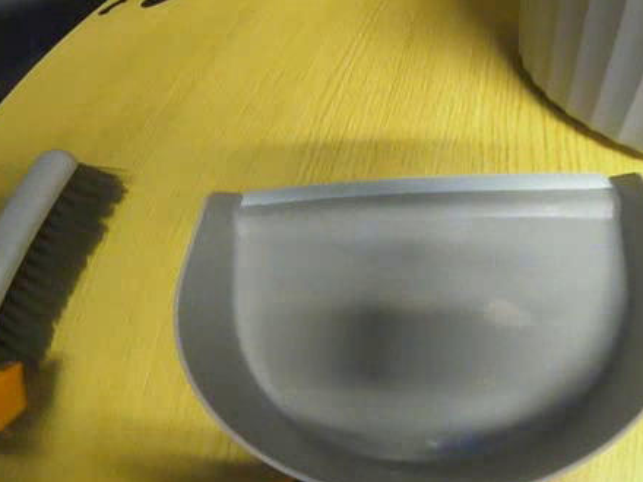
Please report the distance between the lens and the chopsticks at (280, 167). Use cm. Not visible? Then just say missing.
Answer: missing
Identify whichever of the spot at (40, 110) and the spot at (75, 415) lies farther from the camera.
Answer: spot at (40, 110)
